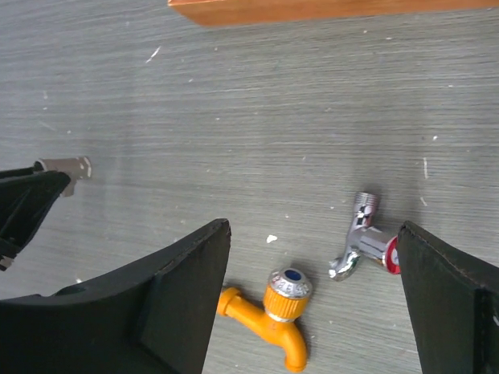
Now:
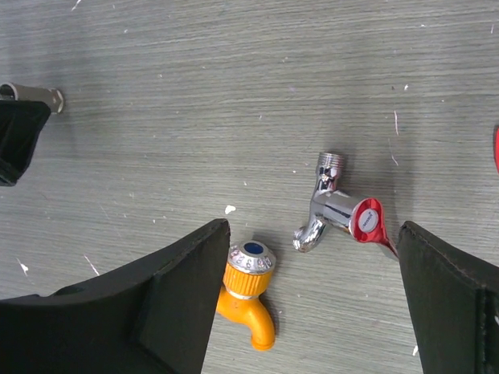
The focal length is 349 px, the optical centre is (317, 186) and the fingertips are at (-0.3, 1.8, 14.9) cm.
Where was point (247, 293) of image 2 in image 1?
[285, 316]
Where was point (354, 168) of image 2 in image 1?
[387, 206]
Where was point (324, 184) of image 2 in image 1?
[359, 220]
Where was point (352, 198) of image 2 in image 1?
[384, 234]
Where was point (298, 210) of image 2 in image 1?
[334, 242]
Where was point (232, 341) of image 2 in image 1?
[265, 362]
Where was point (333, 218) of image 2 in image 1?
[367, 251]
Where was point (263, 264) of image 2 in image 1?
[301, 290]
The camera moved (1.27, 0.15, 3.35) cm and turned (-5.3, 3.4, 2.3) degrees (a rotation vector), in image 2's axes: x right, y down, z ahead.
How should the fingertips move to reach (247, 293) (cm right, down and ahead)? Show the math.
Same point in image 1: (285, 316)
Lens distortion: small
With the camera's turn undone = (285, 316) rotated by (5.3, -3.4, -2.3) degrees = (270, 283)
Parallax in x = 270 - 247 = 23 px
Pixels from centre = 270 - 317 = -47 px
Depth = (focal length * move right - pixels from centre * move ahead) / parallax = (349 * 1.27 - (-47) * 3.35) / 23 = (443.23 - (-157.45)) / 23 = 600.68 / 23 = 26.1 cm
Right of the camera = (x - centre x) * depth / focal length = (247 - 317) * 26.1 / 349 = -5.2 cm
Down from the camera = (y - centre y) * depth / focal length = (293 - 186) * 26.1 / 349 = 8.0 cm
From the fingertips = (right, down, depth) - fingertips = (-5.2, 8.0, 26.1) - (-0.3, 1.8, 14.9) = (-4.9, 6.2, 11.2) cm
Would the fingertips close on that exact spot? no
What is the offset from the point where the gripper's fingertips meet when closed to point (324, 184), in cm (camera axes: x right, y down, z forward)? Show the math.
Same point in image 1: (359, 220)
Lens distortion: small
With the camera's turn undone = (359, 220) rotated by (5.3, -3.4, -2.3) degrees = (339, 186)
Parallax in x = 339 - 324 = 15 px
Pixels from centre = 339 - 317 = 22 px
Depth = (focal length * move right - pixels from centre * move ahead) / parallax = (349 * 1.27 - 22 * 3.35) / 15 = (443.23 - 73.7) / 15 = 369.53 / 15 = 24.6 cm
Right of the camera = (x - centre x) * depth / focal length = (324 - 317) * 24.6 / 349 = 0.5 cm
Down from the camera = (y - centre y) * depth / focal length = (184 - 186) * 24.6 / 349 = -0.1 cm
From the fingertips = (right, down, depth) - fingertips = (0.5, -0.1, 24.6) - (-0.3, 1.8, 14.9) = (0.8, -1.9, 9.7) cm
Would the fingertips close on that exact spot? no
